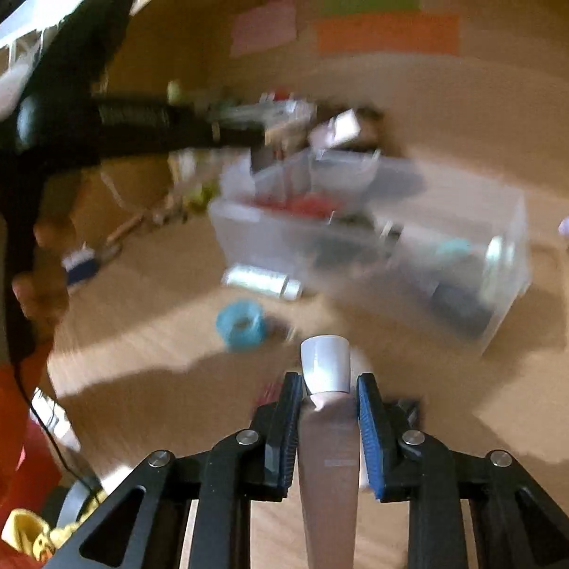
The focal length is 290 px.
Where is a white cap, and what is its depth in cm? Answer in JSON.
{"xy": [326, 370], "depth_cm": 11.4}
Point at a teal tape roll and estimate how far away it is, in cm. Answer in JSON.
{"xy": [239, 328], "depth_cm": 21.3}
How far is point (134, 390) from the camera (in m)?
0.195
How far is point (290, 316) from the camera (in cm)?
23.8
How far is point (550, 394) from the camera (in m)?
0.159
